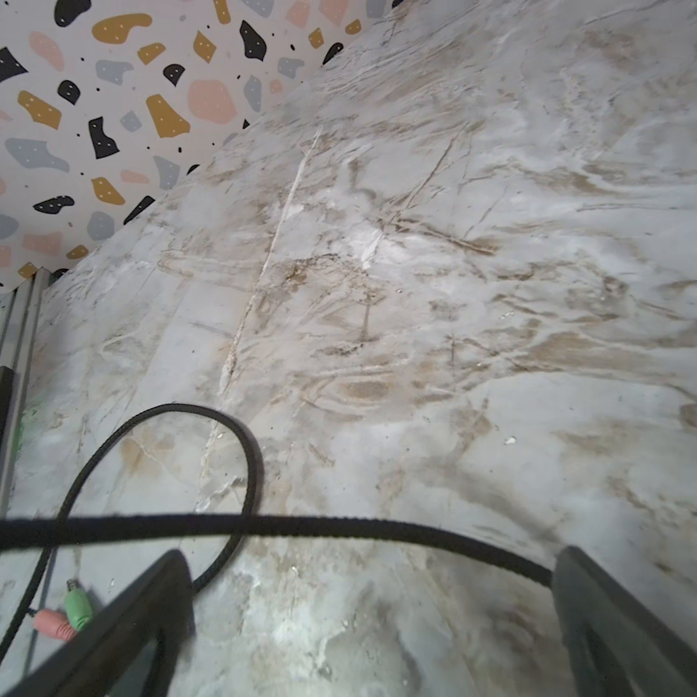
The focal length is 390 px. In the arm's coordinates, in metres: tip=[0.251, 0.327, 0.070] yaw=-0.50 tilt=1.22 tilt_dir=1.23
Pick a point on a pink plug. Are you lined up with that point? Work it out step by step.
Pink plug: at (50, 622)
Going straight down, the gripper lands at: (432, 608)
Error right in the image ≈ -0.189 m
Error up in the image ≈ 0.006 m (measured in the arm's xy plane; from this camera angle, the point appears below the landing spot)
Image right, in the arm's axes = (cos(yaw), sin(yaw)) = (cos(-0.50), sin(-0.50)) = (0.878, -0.479)
Image up, in the arm's axes = (-sin(yaw), cos(yaw)) = (0.479, 0.878)
Move = error right × image right + error up × image up = -0.189 × (0.878, -0.479) + 0.006 × (0.479, 0.878) = (-0.163, 0.096) m
Target = tip + move = (0.251, 0.327) + (-0.163, 0.096) = (0.088, 0.423) m
Length of the move = √((-0.163)² + 0.096²) = 0.189 m
Lined up (within 0.02 m)? 0.189 ≥ 0.02, so no
